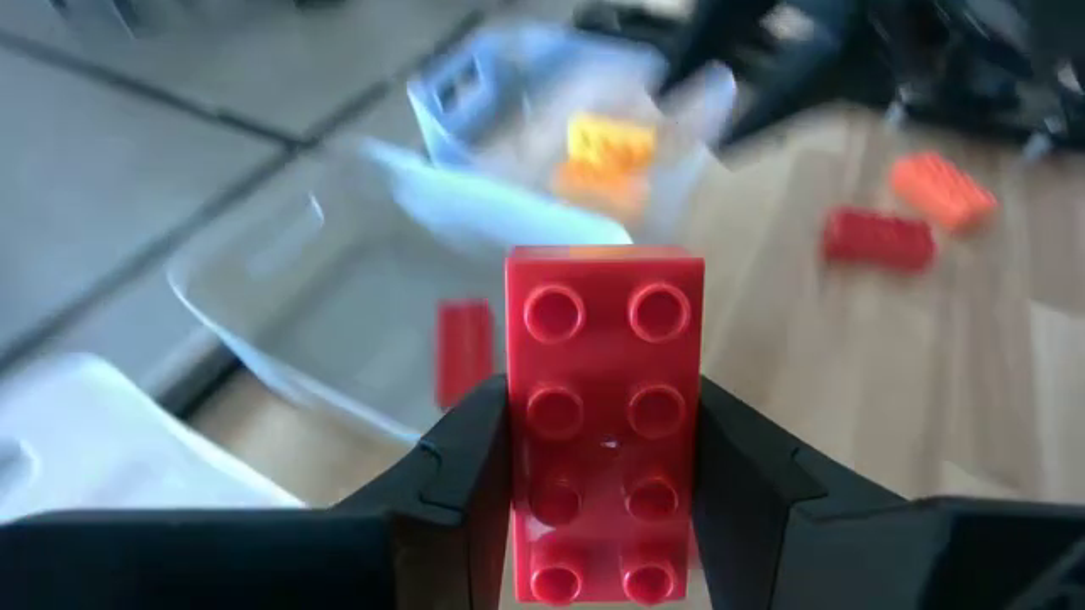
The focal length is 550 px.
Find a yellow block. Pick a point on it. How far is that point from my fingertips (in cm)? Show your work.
Where the fingertips would meet: pixel (597, 406), depth: about 11.0 cm
Yellow block: pixel (612, 144), depth: about 40.4 cm
Forward = object depth - fingertip depth = 40.4 - 11.0 = 29.4 cm
Right of the fingertips: about 3.9 cm
Down from the fingertips: about -14.1 cm
Total distance = sqrt(forward^2 + right^2 + down^2) = sqrt(29.4^2 + 3.9^2 + (-14.1)^2) = 32.8 cm
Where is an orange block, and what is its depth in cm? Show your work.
Position in the image: (933, 185)
Edges: (898, 161), (981, 219)
Size in pixels = sqrt((981 - 898)^2 + (219 - 161)^2) = 101 px
Physical size: about 6.9 cm
Depth = focal length * physical size / size in pixels = 550 * 6.9 / 101 = 37.6 cm
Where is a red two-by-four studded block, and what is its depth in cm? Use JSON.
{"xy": [600, 299], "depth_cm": 8.7}
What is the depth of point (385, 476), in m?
0.067
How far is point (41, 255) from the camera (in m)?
1.611
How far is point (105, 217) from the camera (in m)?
1.716
